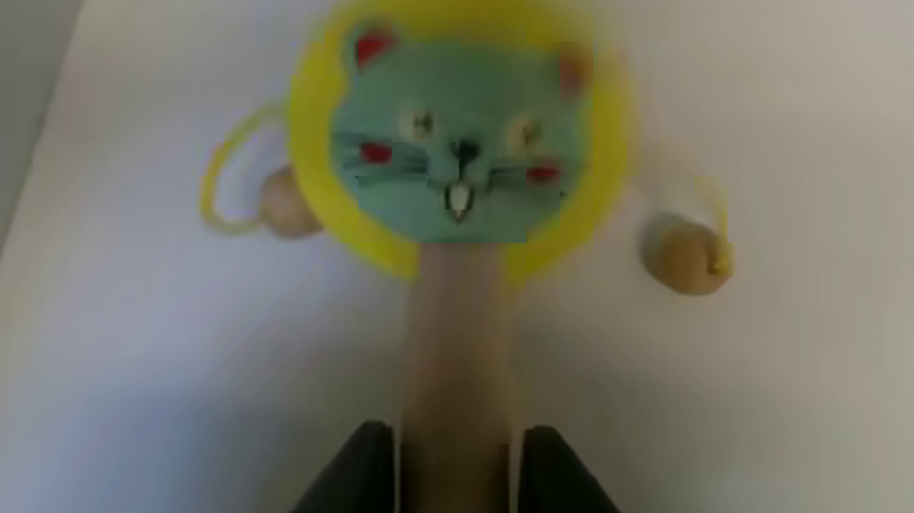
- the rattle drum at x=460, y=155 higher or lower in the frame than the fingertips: higher
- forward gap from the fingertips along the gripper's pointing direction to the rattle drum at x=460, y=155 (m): 0.020
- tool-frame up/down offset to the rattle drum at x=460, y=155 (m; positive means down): -0.035
